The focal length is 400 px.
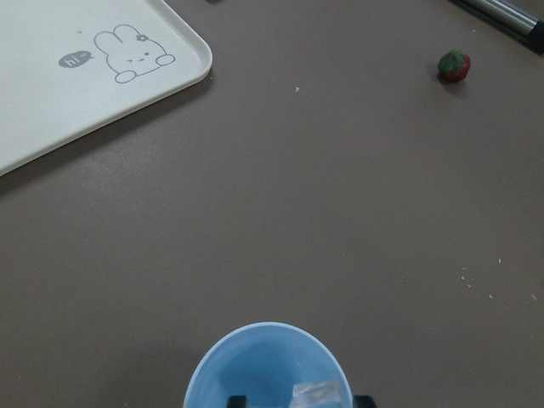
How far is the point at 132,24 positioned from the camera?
0.373 metres

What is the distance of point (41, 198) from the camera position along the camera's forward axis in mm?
277

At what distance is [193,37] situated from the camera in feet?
1.223

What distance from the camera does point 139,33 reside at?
1.212ft

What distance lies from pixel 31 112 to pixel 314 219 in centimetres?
23.6

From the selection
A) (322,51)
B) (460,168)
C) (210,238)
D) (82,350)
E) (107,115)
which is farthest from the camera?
(322,51)

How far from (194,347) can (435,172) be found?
26.6 centimetres

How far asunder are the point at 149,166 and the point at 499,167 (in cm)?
33.5

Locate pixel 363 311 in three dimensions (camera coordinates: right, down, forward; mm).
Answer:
(67, 77, 291)

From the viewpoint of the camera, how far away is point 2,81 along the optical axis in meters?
0.313

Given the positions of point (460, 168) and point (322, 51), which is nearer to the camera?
point (460, 168)

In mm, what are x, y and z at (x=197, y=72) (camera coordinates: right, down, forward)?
(-68, -122, 362)

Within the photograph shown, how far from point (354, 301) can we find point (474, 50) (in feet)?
1.224

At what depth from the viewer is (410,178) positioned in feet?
1.186

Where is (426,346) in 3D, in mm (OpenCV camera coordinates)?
(112, 102, 289)

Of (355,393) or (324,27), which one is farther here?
(324,27)

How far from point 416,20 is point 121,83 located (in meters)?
0.361

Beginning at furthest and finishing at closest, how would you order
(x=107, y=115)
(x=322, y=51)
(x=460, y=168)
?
(x=322, y=51) → (x=460, y=168) → (x=107, y=115)

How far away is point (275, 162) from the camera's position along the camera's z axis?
336 mm

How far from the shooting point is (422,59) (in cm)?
45.0

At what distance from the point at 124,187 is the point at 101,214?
27mm

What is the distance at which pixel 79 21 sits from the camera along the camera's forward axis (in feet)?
1.183

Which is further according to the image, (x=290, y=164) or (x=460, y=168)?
(x=460, y=168)
